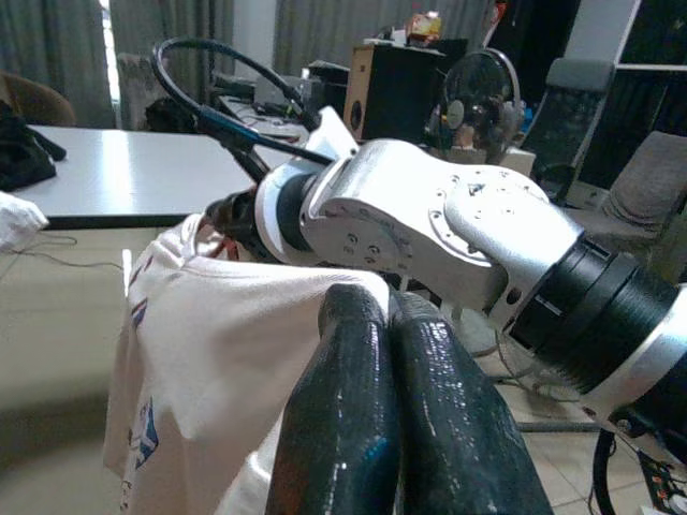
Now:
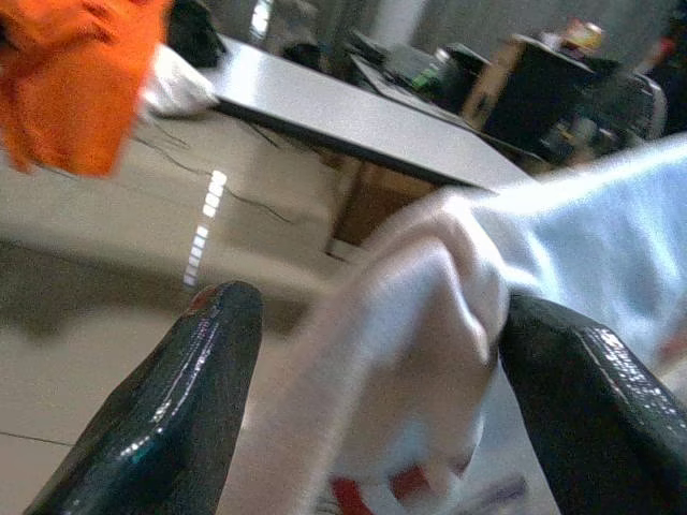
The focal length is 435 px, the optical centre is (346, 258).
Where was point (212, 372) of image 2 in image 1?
on the gripper
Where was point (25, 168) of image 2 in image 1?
out of view
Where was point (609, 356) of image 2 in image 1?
on the gripper
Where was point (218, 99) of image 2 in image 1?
[55, 214]
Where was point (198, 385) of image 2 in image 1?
on the gripper
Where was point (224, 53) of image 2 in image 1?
[60, 155]
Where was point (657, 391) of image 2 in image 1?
on the gripper
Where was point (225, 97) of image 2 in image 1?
[63, 209]
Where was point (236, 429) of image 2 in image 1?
on the gripper
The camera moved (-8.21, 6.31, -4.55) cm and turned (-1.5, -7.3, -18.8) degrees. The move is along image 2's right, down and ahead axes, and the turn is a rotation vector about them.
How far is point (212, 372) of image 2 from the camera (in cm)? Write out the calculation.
Match in image 1: it moves with the camera, so can't triangulate
Depth by eye ≈ 6.9 cm
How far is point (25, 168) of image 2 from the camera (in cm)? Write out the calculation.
Match in image 1: out of view, so can't triangulate
Depth by eye ≈ 65.4 cm
